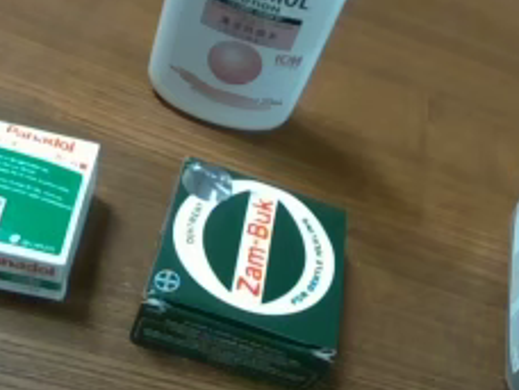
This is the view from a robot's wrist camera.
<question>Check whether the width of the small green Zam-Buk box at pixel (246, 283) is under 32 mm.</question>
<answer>no</answer>
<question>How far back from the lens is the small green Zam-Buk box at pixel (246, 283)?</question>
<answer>9.1 in</answer>
